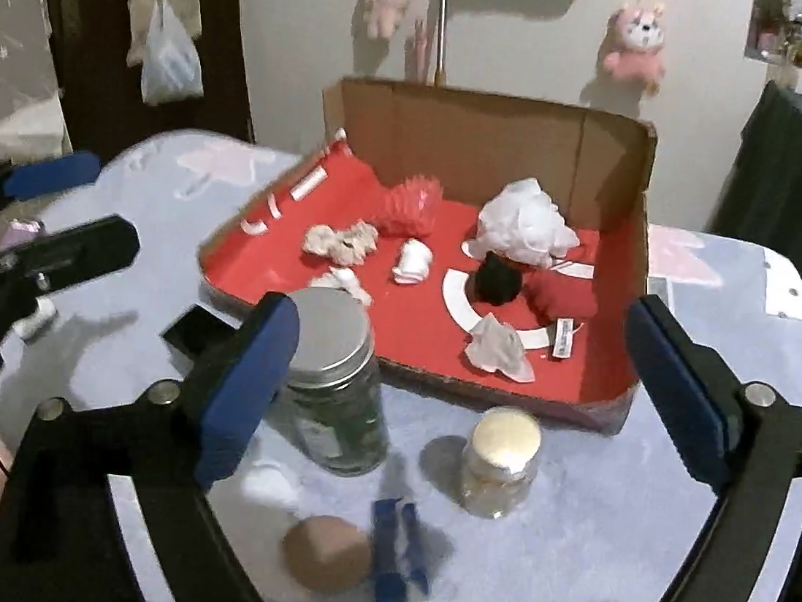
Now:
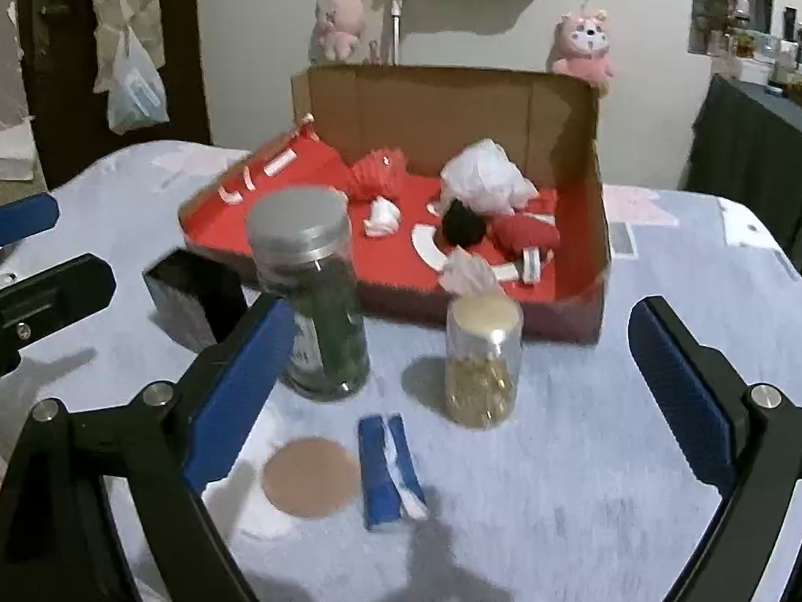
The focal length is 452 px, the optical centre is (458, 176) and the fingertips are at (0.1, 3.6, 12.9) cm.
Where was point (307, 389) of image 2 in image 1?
[325, 464]
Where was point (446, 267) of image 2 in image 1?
[475, 333]
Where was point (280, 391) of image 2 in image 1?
[299, 458]
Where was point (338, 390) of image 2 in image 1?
[356, 470]
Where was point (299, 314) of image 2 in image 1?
[319, 420]
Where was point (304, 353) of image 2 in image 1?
[323, 445]
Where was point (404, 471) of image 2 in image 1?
[412, 563]
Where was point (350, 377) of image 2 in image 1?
[368, 460]
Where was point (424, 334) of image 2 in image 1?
[446, 409]
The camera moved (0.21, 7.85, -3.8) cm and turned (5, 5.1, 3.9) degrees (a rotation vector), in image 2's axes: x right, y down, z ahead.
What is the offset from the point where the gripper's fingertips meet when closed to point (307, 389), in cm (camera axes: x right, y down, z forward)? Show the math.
In image 1: (325, 464)
Lens distortion: too large to triangulate
Estimated depth ≈ 24.9 cm
Right of the camera ≈ -9.5 cm
Down from the camera ≈ 13.4 cm
From the fingertips = (right, down, depth) - fingertips = (-9.5, 13.4, 24.9) - (0.1, 3.6, 12.9) = (-9.6, 9.8, 12.0) cm
If I closed now, would that point be between the fingertips? no
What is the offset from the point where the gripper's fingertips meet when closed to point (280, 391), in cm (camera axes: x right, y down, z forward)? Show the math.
In image 1: (299, 458)
Lens distortion: too large to triangulate
Estimated depth ≈ 25.5 cm
Right of the camera ≈ -11.6 cm
Down from the camera ≈ 14.1 cm
From the fingertips = (right, down, depth) - fingertips = (-11.6, 14.1, 25.5) - (0.1, 3.6, 12.9) = (-11.7, 10.5, 12.6) cm
If I closed now, would that point be between the fingertips? no
